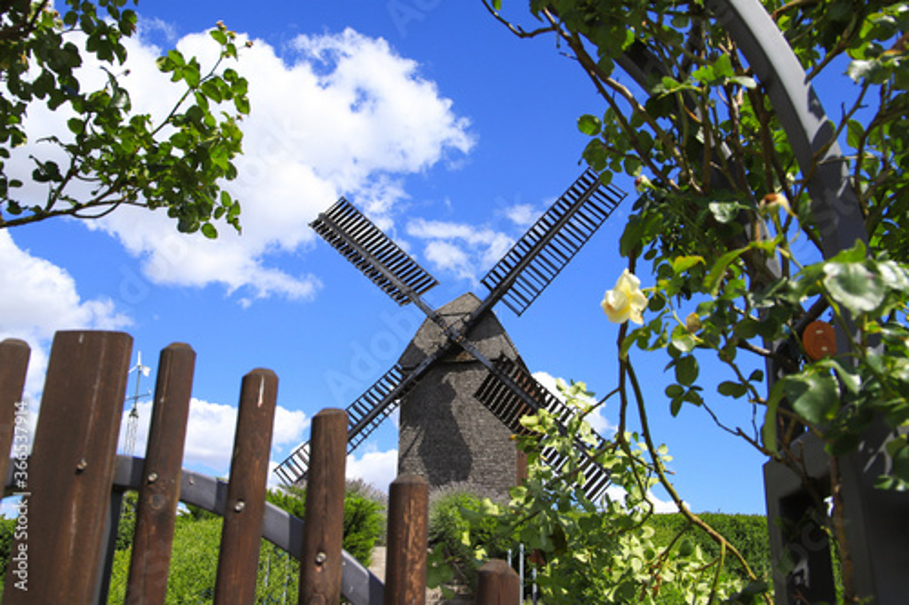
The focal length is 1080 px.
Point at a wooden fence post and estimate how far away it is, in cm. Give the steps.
Location: (324, 511)
Edge pixels: (319, 604), (331, 409)
Span in the image = √((331 − 319)² + (604 − 409)²) = 195 px
True span ≈ 65.0 cm
Distance = focal length × true span / span in the image = 1080 × 65.0 / 195 = 360.0 cm
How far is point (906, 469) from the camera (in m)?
2.738
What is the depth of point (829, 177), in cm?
342.1
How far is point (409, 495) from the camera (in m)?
3.582
